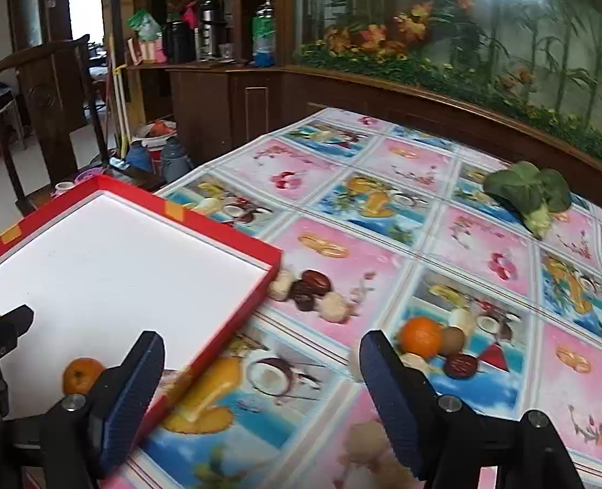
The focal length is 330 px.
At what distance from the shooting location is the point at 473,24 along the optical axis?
3.063 feet

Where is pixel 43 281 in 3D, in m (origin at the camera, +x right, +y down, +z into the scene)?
(-0.237, 0.033, 0.240)

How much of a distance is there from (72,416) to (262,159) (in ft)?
1.437

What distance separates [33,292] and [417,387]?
309 millimetres

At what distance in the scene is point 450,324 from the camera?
0.262 meters

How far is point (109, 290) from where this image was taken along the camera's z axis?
9.72 inches

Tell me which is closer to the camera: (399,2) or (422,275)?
(422,275)

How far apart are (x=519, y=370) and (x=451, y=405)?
21.7 cm

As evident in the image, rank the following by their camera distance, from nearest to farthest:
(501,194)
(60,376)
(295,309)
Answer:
(60,376) < (295,309) < (501,194)

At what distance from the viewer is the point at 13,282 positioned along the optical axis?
0.230m

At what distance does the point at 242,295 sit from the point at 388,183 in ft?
0.929

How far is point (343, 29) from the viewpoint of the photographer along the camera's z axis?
3.951 ft

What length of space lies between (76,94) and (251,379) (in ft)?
12.603

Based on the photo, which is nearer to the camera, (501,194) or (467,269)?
(467,269)

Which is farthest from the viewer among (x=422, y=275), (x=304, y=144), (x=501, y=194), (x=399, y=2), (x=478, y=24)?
(x=399, y=2)

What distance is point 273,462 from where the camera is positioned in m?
0.167

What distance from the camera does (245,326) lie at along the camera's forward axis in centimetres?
24.7

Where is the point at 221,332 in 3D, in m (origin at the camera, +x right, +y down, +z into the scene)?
(-0.052, 0.059, 0.211)

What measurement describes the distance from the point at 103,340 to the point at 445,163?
53.4cm

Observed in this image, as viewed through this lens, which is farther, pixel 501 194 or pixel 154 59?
pixel 154 59

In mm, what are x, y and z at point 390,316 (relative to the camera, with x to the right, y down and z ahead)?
(75, 59, 266)

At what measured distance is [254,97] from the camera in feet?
4.683

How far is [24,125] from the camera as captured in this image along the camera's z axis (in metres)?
2.711
